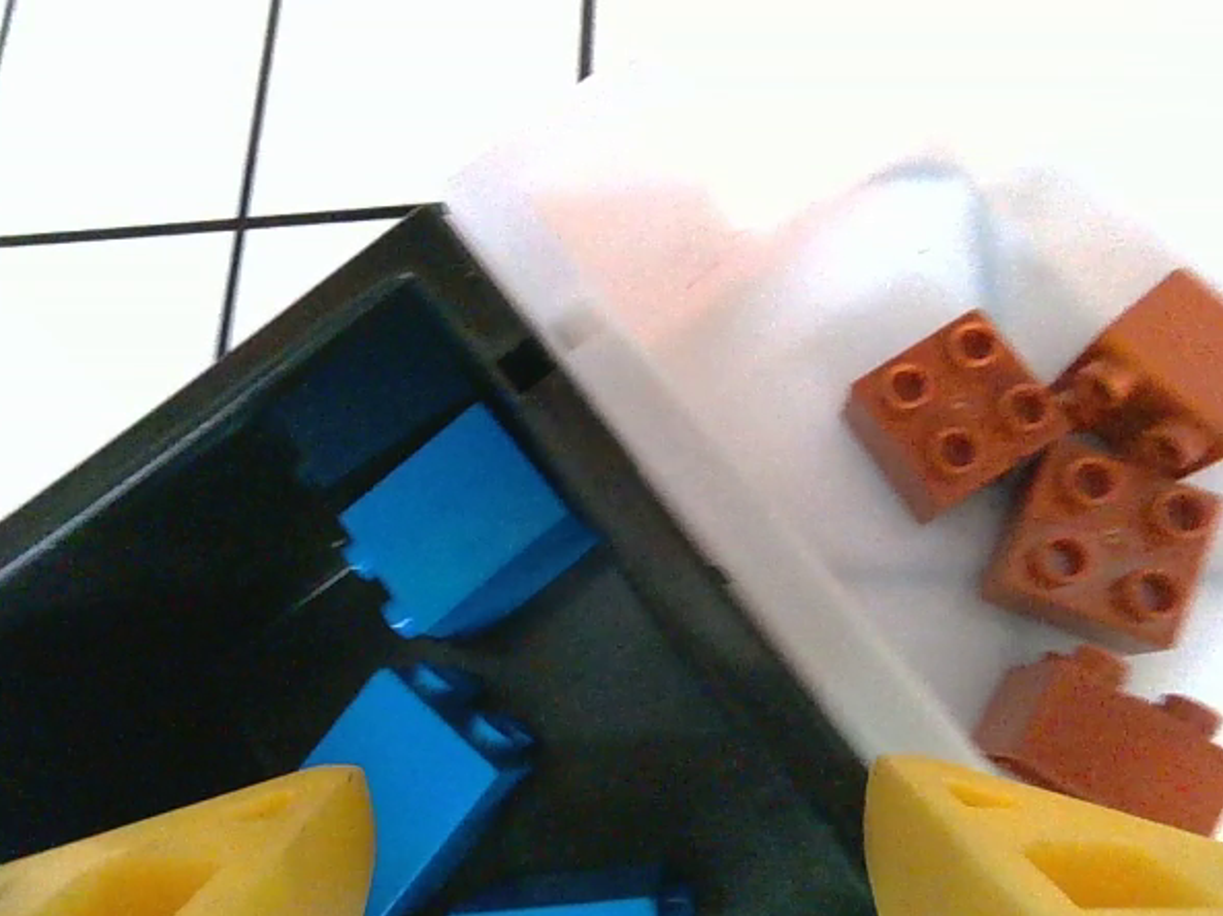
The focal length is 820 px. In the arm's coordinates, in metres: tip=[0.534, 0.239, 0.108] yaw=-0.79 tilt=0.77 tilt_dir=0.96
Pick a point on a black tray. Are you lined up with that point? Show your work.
Black tray: at (102, 702)
Spot straight below the gripper: (681, 777)
Gap right in the image: about -0.102 m
Gap up in the image: about 0.015 m
Image right, in the arm's axes = (cos(yaw), sin(yaw)) = (cos(-0.79), sin(-0.79)) = (0.704, -0.710)
Image up, in the arm's axes = (-sin(yaw), cos(yaw)) = (0.710, 0.704)
Move = gap right * image right + gap up * image up = -0.102 * (0.704, -0.710) + 0.015 * (0.710, 0.704) = (-0.061, 0.083) m
New position = tip + move = (0.534, 0.239) + (-0.061, 0.083) = (0.473, 0.322) m
Distance to move = sqrt((-0.061)^2 + 0.083^2) = 0.103 m
Lined up (within 0.02 m)? 0.103 >= 0.02, so no
